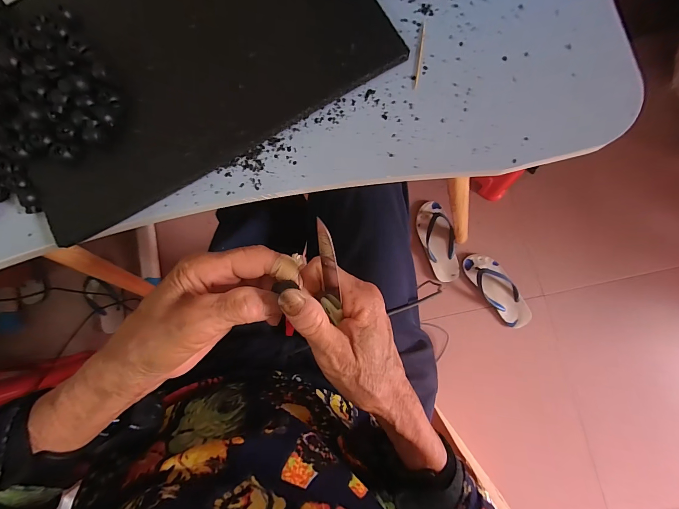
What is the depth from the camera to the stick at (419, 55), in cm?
26.9
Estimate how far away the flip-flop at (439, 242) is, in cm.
91.6
